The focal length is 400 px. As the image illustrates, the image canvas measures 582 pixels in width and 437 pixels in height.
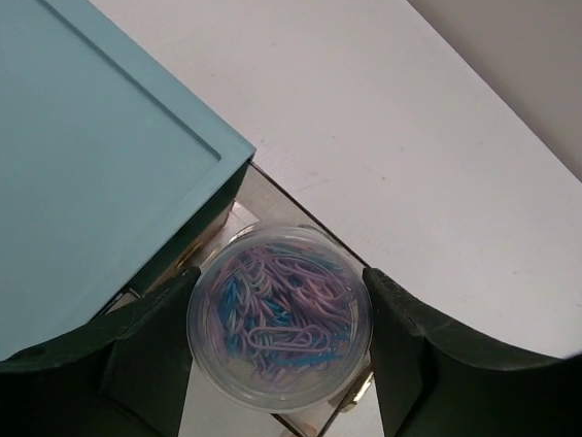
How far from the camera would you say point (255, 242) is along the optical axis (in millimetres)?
133

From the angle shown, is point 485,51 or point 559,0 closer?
point 559,0

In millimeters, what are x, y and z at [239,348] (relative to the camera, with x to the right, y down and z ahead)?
(-17, 42, 128)

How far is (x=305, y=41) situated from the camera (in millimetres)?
384

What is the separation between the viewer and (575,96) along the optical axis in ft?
1.289

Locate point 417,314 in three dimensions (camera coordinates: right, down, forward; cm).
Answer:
(3.0, 2.3, 9.6)

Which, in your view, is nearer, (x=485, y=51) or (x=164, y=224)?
(x=164, y=224)

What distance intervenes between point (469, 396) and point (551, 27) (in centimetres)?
42.8

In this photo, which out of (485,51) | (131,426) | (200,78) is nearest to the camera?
(131,426)

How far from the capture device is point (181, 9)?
0.360 metres

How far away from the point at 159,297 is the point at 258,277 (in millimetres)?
33

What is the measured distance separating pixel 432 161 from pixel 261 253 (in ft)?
0.982

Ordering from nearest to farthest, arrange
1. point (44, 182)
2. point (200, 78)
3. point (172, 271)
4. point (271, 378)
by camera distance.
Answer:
point (271, 378) < point (44, 182) < point (172, 271) < point (200, 78)

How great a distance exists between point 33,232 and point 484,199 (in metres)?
0.374

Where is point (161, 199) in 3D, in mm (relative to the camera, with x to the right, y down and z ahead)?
(-53, -8, 166)

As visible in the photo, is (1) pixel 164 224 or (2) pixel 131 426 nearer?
(2) pixel 131 426

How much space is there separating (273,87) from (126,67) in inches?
7.99

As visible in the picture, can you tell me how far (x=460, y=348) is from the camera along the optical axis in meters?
0.072

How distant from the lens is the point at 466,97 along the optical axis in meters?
0.418

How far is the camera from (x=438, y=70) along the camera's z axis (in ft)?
1.367

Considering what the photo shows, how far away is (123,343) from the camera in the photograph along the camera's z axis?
83 millimetres

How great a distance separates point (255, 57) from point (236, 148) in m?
0.219

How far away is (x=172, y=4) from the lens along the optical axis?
1.177 feet
